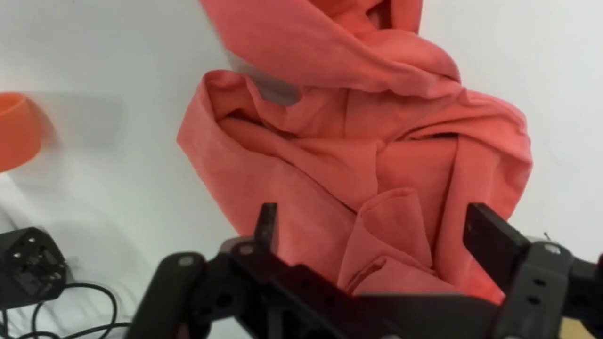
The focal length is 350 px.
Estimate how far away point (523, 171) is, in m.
0.210
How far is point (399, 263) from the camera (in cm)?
20.9
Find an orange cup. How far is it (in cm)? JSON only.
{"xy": [20, 124], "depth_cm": 23.1}
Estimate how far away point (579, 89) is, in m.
0.213
